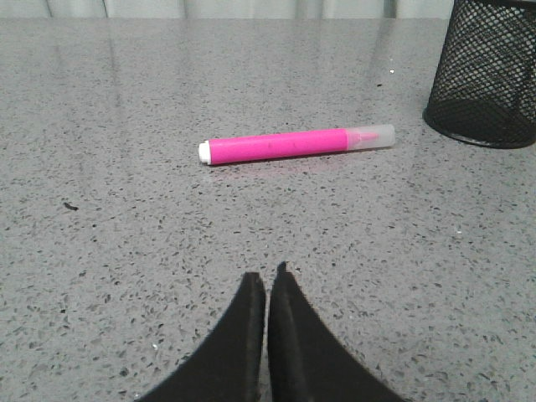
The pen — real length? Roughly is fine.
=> 13cm
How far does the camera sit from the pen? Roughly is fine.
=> 26cm
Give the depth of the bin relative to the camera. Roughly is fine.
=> 26cm
